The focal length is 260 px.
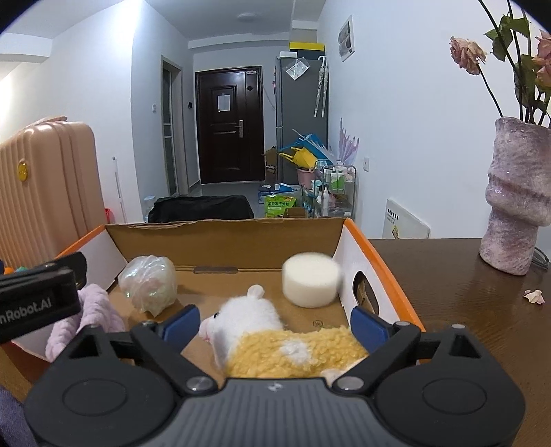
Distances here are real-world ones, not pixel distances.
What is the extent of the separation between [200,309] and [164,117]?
11.647ft

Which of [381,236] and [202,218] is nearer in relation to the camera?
[202,218]

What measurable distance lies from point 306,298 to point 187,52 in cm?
468.0

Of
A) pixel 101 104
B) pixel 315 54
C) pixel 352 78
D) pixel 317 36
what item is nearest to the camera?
pixel 352 78

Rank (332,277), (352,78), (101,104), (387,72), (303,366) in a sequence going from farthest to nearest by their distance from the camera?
(101,104), (352,78), (387,72), (332,277), (303,366)

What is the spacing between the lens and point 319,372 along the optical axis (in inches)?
5.01

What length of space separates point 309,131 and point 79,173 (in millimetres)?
2631

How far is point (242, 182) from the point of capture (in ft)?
14.713

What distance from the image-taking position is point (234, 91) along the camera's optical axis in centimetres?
378.6

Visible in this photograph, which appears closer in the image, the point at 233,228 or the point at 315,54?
the point at 233,228

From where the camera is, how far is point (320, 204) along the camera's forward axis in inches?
74.74

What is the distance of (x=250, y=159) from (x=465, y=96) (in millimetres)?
4115

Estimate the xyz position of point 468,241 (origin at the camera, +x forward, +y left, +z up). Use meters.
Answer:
(0.400, -0.376, 0.014)

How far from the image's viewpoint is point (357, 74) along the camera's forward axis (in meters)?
1.443

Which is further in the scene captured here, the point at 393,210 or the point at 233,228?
the point at 393,210

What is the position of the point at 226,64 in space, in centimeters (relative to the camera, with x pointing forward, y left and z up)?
(351.6, 85.2, 317.4)

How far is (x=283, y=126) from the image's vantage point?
8.309 feet

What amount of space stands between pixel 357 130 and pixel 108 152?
92.45 inches

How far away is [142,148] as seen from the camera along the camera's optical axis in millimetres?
2300

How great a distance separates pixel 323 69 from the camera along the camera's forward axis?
2.220 metres

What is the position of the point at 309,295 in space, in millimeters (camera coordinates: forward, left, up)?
(253, -33, -48)

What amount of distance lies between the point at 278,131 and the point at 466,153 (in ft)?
7.454

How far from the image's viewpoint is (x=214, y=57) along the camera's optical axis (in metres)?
3.437
